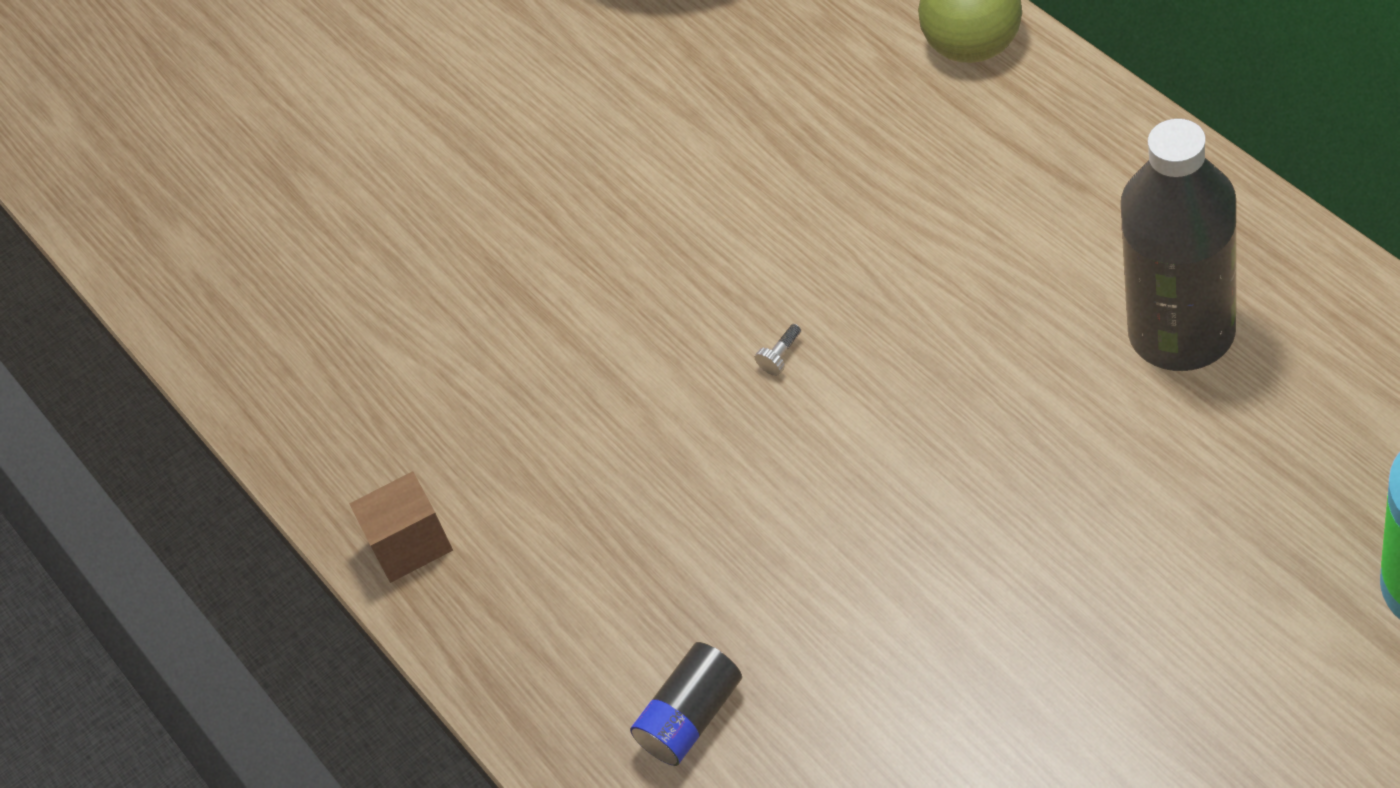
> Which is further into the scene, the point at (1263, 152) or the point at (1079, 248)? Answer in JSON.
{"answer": "point at (1263, 152)"}
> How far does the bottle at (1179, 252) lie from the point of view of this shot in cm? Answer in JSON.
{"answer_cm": 133}
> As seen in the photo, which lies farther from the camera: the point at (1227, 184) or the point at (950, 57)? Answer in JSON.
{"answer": "point at (950, 57)"}
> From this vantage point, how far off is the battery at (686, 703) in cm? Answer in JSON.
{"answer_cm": 131}
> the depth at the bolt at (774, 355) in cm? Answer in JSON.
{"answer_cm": 145}
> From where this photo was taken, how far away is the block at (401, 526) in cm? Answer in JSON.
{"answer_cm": 140}
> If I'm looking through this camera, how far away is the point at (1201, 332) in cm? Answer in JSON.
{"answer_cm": 139}
